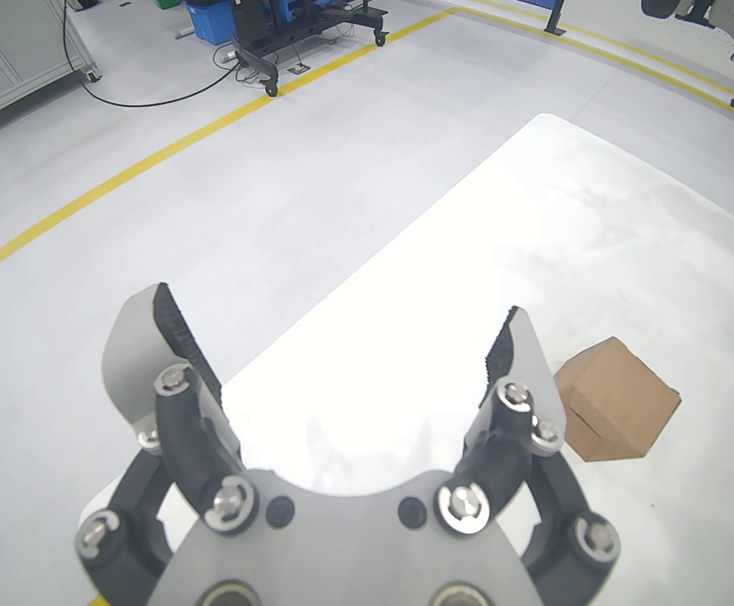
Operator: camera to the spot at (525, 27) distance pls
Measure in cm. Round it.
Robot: Estimated at 235 centimeters.
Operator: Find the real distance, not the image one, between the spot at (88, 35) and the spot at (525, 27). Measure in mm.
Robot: Estimated: 3971 millimeters.
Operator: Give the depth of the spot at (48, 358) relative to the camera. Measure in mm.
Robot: It's 981 millimeters away.
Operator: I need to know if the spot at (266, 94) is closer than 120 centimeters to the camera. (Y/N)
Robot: N.
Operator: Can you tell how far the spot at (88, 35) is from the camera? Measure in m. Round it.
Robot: It's about 2.48 meters away.
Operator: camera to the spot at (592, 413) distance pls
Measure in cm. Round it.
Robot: Roughly 29 centimeters from the viewpoint.
